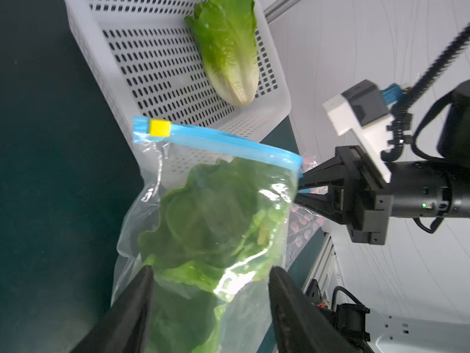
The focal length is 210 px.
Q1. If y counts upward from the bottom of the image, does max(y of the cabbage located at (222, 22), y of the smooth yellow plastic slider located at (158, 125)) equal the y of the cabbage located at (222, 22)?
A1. yes

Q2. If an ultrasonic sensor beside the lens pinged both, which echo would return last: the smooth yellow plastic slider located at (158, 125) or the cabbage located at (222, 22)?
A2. the cabbage

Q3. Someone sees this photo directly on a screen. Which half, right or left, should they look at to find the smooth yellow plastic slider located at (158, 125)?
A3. left

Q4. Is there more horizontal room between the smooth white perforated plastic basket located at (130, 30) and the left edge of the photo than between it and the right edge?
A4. no

